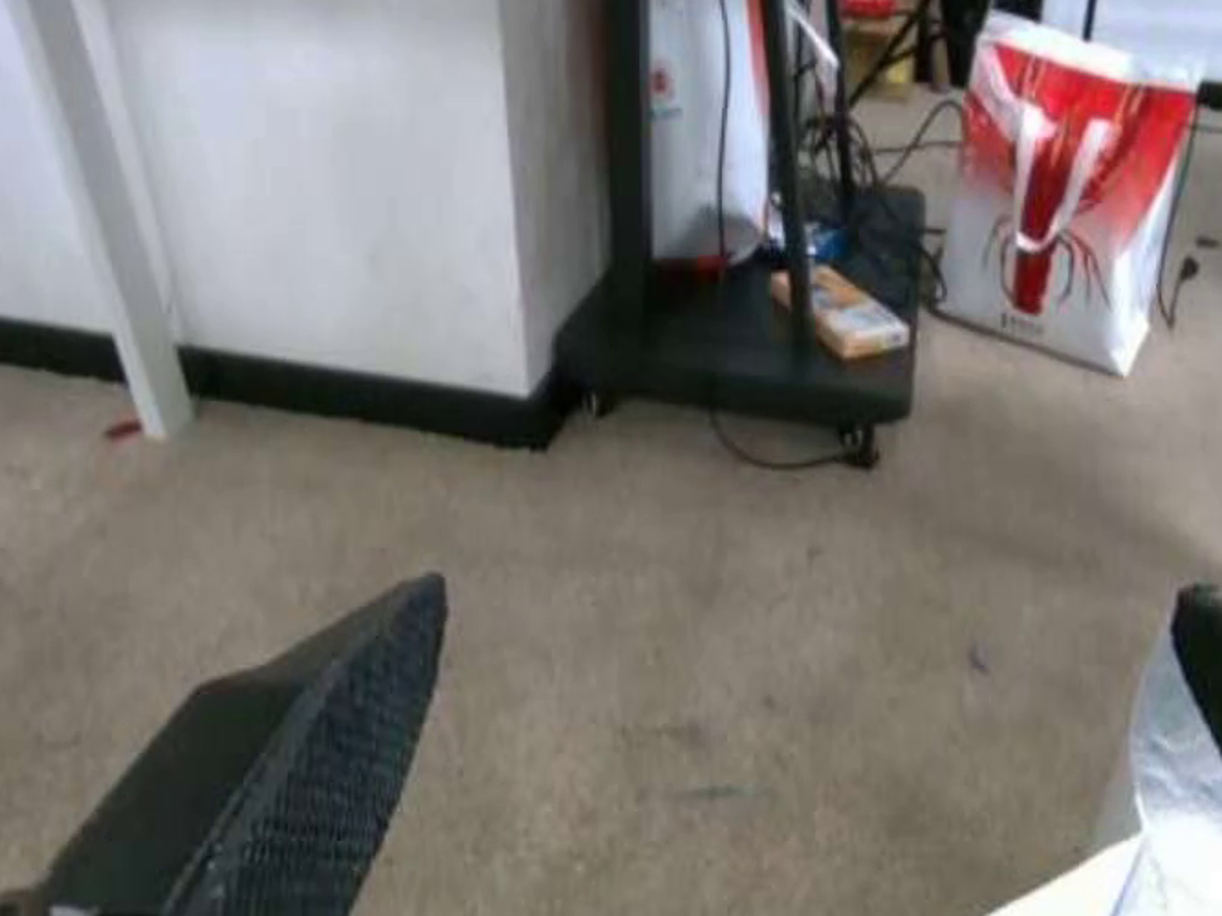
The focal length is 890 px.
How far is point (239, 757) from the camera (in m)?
0.080
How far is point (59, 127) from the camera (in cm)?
86.6
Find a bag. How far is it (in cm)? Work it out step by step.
Pixel: (1078, 129)
Edges: (959, 172), (1170, 217)
Span in pixels = sqrt((1170 - 959)^2 + (217 - 172)^2) = 216 px
Physical span: about 27.8 cm
Depth = focal length * physical span / span in pixels = 890 * 27.8 / 216 = 114.5 cm
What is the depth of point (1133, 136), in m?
1.106
